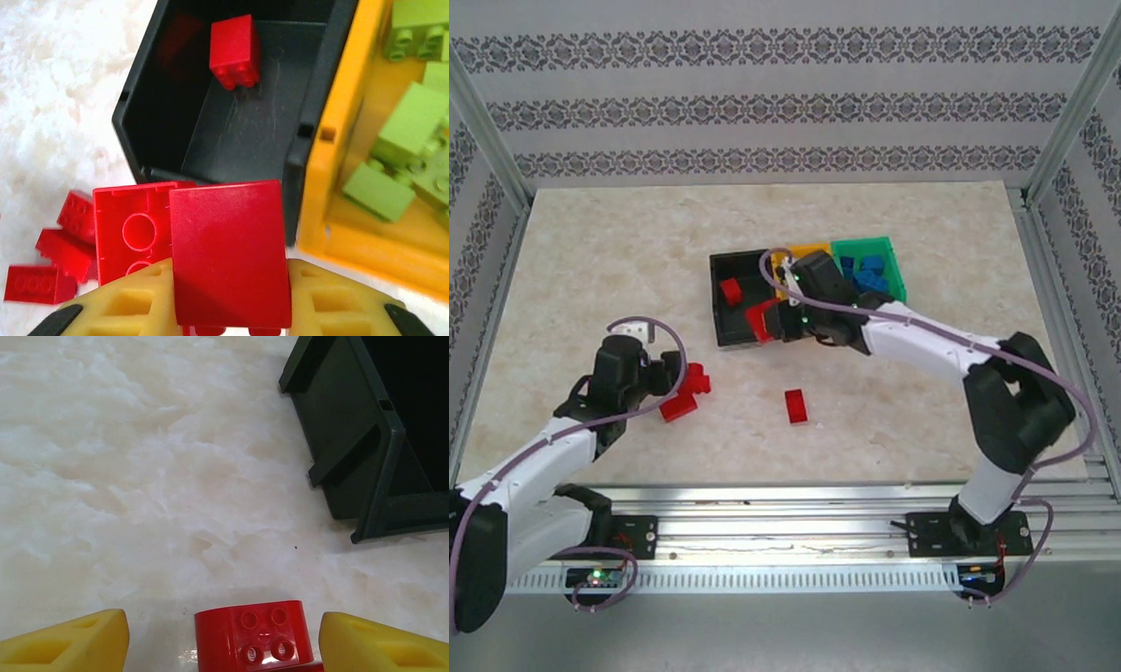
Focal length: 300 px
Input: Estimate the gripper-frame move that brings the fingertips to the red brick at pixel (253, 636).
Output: Right by 0.6 inches / down by 1.8 inches / forward by 1.4 inches.
